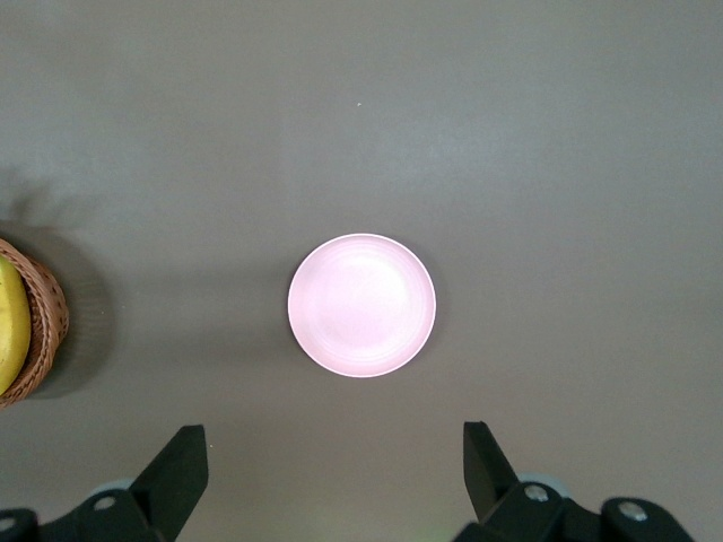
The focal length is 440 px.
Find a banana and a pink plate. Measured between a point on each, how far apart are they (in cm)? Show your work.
Banana: pixel (14, 298), depth ≈ 55.3 cm
Pink plate: pixel (363, 304), depth ≈ 59.8 cm
Difference across the image ≈ 44.6 cm
Depth difference = 59.8 - 55.3 = 4.5 cm
Distance = sqrt(difference across the image^2 + depth difference^2) = sqrt(44.6^2 + 4.5^2) = 44.8 cm
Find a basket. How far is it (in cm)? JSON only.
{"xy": [46, 299], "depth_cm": 53.6}
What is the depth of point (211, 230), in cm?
59.5
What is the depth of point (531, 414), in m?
0.630
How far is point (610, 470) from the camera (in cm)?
64.3
